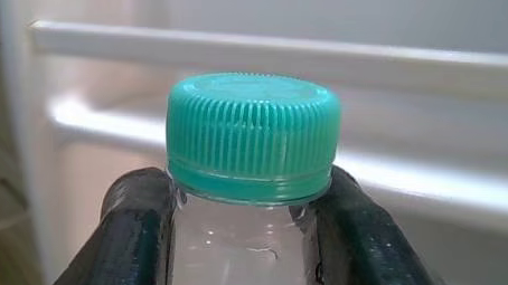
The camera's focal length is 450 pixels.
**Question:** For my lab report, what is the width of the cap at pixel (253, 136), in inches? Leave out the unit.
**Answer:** 1.2

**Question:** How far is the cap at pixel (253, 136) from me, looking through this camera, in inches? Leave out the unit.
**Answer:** 2.8

